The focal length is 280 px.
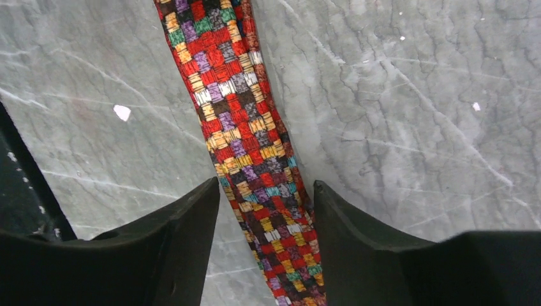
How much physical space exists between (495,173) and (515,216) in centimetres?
2.8

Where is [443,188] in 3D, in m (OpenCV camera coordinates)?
(0.088, 0.019, 0.145)

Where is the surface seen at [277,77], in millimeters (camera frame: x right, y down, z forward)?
(1, -37, 137)

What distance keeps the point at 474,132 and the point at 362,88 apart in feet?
0.193

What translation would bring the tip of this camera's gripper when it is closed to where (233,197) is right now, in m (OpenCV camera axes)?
(-0.017, 0.006, 0.001)

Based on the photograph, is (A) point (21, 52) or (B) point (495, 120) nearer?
(B) point (495, 120)

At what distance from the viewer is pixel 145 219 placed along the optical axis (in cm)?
9.1

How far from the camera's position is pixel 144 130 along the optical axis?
0.512 ft

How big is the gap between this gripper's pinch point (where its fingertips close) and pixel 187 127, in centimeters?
5.3

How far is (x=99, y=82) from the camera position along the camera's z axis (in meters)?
0.150

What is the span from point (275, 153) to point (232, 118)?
0.027 m

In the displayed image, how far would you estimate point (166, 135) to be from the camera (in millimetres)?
155

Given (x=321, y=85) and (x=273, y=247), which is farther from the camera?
(x=273, y=247)

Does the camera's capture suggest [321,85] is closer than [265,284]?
Yes

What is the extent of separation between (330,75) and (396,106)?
0.036 meters

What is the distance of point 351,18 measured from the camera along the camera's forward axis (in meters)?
0.124

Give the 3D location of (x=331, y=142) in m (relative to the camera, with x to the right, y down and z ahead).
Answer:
(0.029, -0.005, 0.144)

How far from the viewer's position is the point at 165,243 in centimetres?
7.8

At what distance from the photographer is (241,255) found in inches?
6.94

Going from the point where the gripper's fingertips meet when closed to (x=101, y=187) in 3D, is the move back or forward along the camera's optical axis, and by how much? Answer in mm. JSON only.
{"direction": "forward", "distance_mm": 24}

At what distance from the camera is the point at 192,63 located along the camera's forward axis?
127mm

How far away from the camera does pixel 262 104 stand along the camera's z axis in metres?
0.130

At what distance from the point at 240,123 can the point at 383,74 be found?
0.072 metres

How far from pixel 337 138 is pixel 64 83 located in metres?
0.154

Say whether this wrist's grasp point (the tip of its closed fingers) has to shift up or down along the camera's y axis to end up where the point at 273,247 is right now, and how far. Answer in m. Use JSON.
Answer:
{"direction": "down", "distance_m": 0.036}
